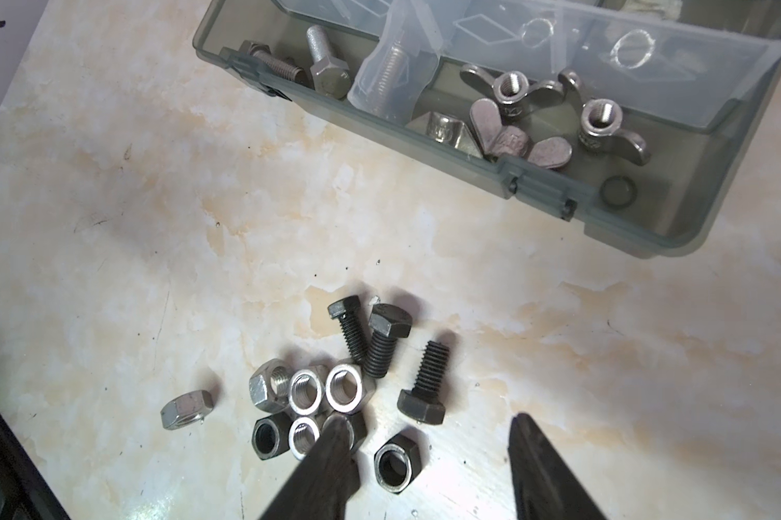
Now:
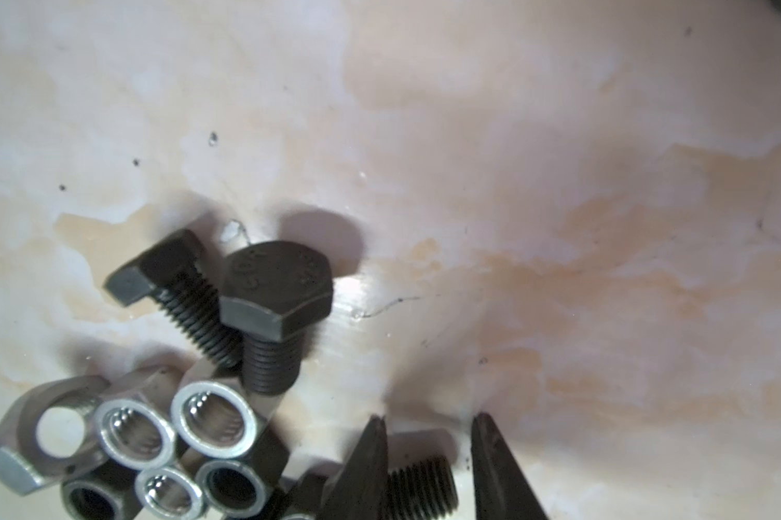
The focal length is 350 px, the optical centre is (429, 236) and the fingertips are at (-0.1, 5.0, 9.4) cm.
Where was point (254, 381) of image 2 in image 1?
[369, 366]
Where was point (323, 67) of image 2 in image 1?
[425, 240]
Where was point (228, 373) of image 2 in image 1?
[356, 363]
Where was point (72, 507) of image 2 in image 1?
[255, 439]
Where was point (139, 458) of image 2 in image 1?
[301, 407]
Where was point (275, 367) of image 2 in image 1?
[381, 358]
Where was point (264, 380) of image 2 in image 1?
[374, 365]
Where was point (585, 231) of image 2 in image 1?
[526, 317]
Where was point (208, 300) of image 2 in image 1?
[358, 326]
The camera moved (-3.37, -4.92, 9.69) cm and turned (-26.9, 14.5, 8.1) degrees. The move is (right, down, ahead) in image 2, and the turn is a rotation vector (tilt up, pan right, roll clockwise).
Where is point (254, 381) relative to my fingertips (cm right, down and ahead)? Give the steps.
Same point in image 1: (369, 366)
Lens distortion: small
With the camera's turn undone = (369, 366) rotated by (26.9, -14.5, -8.1) degrees = (286, 212)
Parallax in y = 212 - 381 = -169 px
Pixels from centre = 212 - 236 = -24 px
Depth = (focal length * move down - pixels from centre * move ahead) / parallax = (350 * (-4.92) - (-24) * 9.69) / (-169) = (-1722 - (-232.56)) / (-169) = -1489.44 / (-169) = 8.8 cm
Right of the camera ~ -4.4 cm
Down from the camera ~ 3.5 cm
From the fingertips = (right, down, depth) - fingertips = (-4.4, 3.5, 8.8) - (-0.1, 5.0, 9.4) = (-4.3, -1.5, -0.6) cm
Between the fingers? maybe
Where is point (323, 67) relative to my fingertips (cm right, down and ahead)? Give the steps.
Same point in image 1: (425, 240)
Lens distortion: small
With the camera's turn undone = (425, 240) rotated by (26.9, -14.5, -8.1) degrees = (314, 67)
Parallax in x = 314 - 323 = -9 px, too small to triangulate
Depth by eye ~ 7.5 cm
Right of the camera ~ -2.3 cm
Down from the camera ~ -3.4 cm
From the fingertips = (right, down, depth) - fingertips = (-2.3, -3.4, 7.5) - (-0.1, 5.0, 9.4) = (-2.2, -8.4, -1.9) cm
Between the fingers? no
